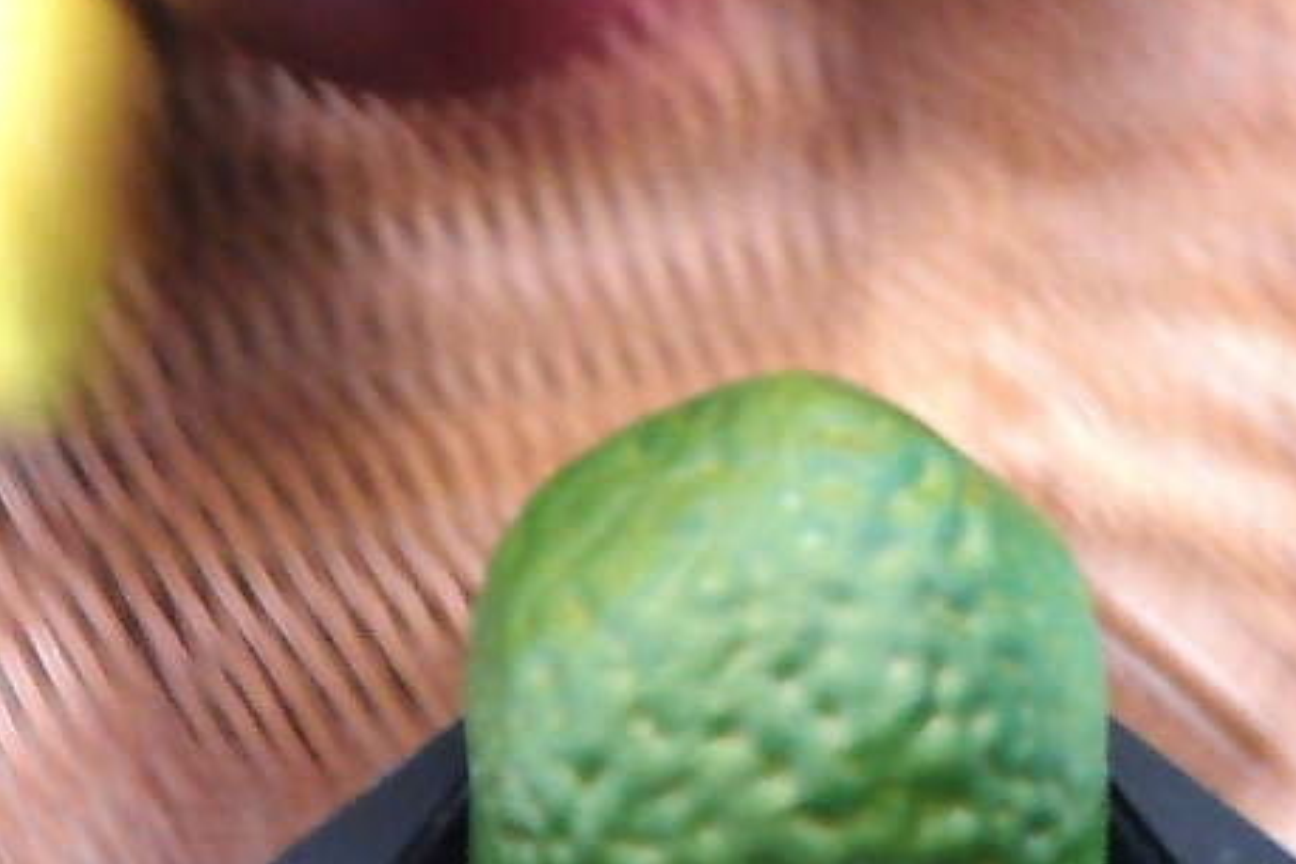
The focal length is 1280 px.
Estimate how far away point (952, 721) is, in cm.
8.0
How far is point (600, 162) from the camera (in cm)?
17.4
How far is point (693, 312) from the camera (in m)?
0.181
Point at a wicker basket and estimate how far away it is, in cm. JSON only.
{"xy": [707, 306], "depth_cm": 18.1}
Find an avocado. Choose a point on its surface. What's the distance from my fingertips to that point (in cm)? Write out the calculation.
Where the fingertips would meet: at (794, 724), depth ≈ 12.3 cm
Avocado: at (789, 738), depth ≈ 7.8 cm
Ahead = object depth - fingertip depth = 7.8 - 12.3 = -4.5 cm
Right of the fingertips ≈ -0.1 cm
Down from the fingertips ≈ -1.0 cm
Total distance = √(ahead² + right² + down²) = √((-4.5)² + (-0.1)² + (-1.0)²) = 4.6 cm
